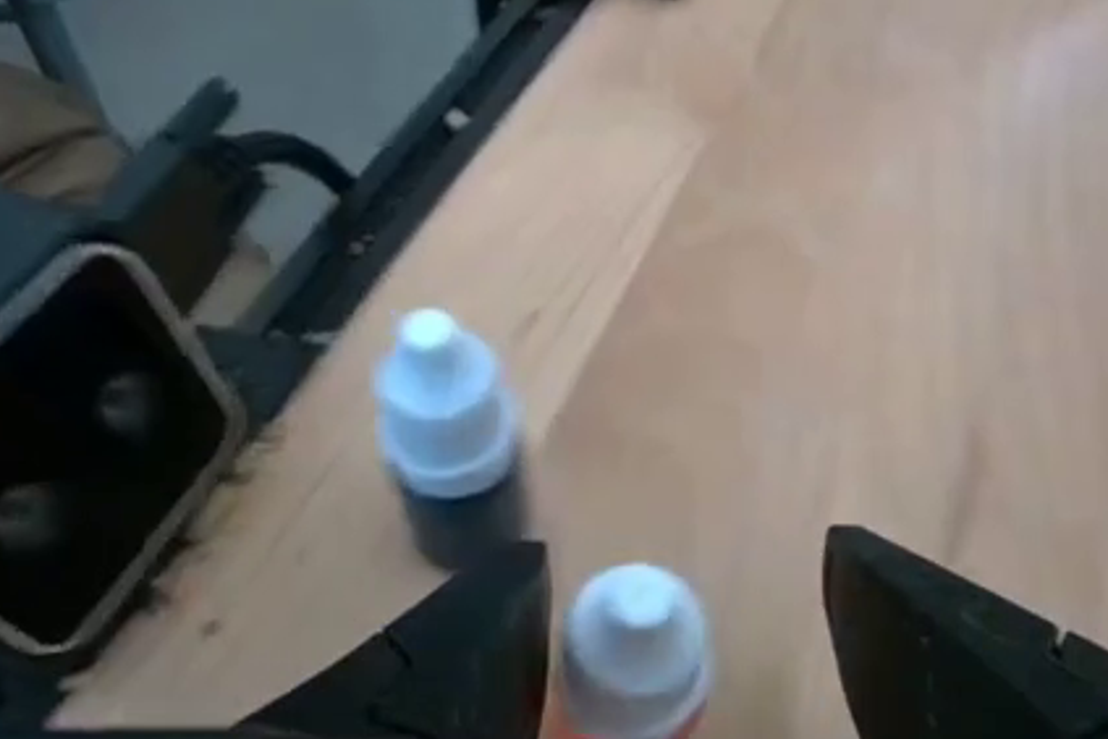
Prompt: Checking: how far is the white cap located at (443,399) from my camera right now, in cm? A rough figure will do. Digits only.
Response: 10

